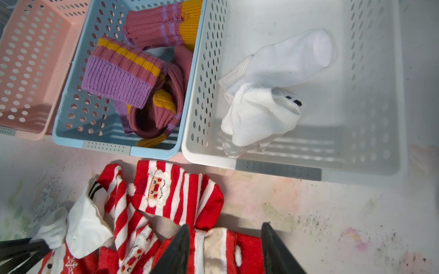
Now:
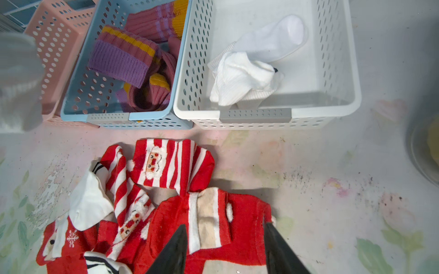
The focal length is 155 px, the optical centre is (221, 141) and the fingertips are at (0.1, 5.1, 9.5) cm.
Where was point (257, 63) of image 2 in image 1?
[281, 99]
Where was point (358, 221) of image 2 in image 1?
out of view
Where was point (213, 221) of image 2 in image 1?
[220, 265]
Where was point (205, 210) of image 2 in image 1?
[212, 251]
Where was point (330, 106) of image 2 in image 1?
[366, 173]
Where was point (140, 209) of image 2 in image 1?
[143, 243]
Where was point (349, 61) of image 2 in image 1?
[396, 122]
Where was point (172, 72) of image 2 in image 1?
[180, 94]
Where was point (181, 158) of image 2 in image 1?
[188, 194]
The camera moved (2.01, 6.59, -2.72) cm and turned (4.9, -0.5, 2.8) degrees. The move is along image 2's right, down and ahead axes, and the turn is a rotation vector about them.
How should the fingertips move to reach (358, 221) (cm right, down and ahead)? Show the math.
Same point in image 1: out of view, so can't triangulate
Depth by eye ≈ 19.7 cm
Right of the camera ≈ 17.6 cm
Down from the camera ≈ 9.5 cm
From the fingertips = (right, down, depth) - fingertips = (17.6, 9.5, 19.7) - (0.1, 5.1, 9.5) = (17.5, 4.4, 10.2) cm
Between the fingers? no
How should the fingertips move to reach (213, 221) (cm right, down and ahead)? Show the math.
Same point in image 1: (220, 265)
Lens distortion: small
Corrected for the turn = (220, 265) rotated by (-4.9, 0.5, -2.8) degrees = (228, 288)
Disparity in y = 288 - 221 = 67 px
Pixels from centre = 288 - 141 = 147 px
Depth = (focal length * move down - pixels from centre * move ahead) / disparity = (155 * 6.59 - 147 * (-2.72)) / 67 = (1021.45 - (-399.84)) / 67 = 1421.29 / 67 = 21.2 cm
Right of the camera ≈ -1.1 cm
Down from the camera ≈ 10.3 cm
From the fingertips = (right, down, depth) - fingertips = (-1.1, 10.3, 21.2) - (0.1, 5.1, 9.5) = (-1.2, 5.2, 11.7) cm
Between the fingers? no
